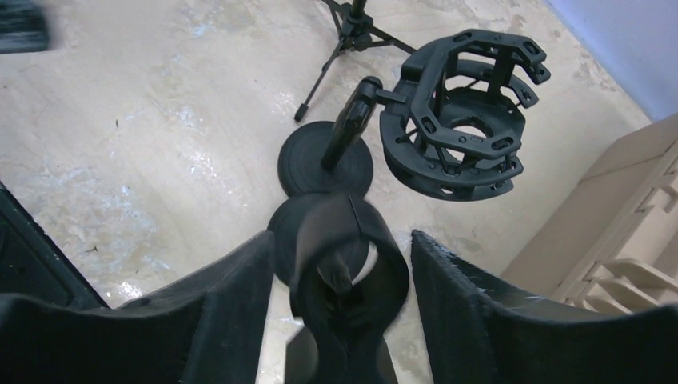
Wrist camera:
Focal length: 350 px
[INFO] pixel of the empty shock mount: x=459, y=120
